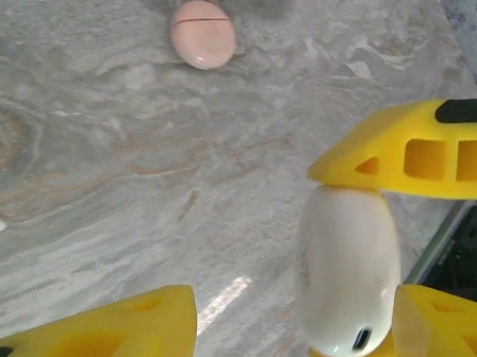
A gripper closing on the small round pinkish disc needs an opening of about 1.9 in.
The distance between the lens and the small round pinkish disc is 11.6 in.
